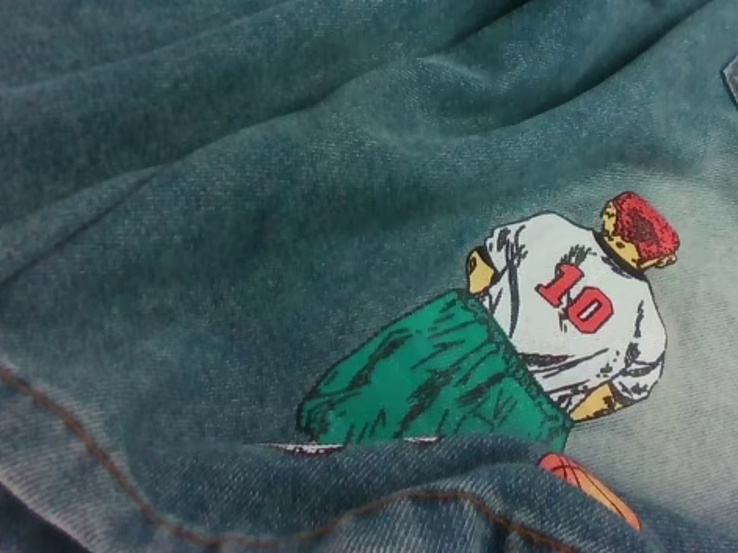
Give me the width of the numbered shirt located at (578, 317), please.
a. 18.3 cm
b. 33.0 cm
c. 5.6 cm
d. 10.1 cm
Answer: c. 5.6 cm
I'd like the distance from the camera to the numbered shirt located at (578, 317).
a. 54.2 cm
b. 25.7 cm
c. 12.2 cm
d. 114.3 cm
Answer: b. 25.7 cm
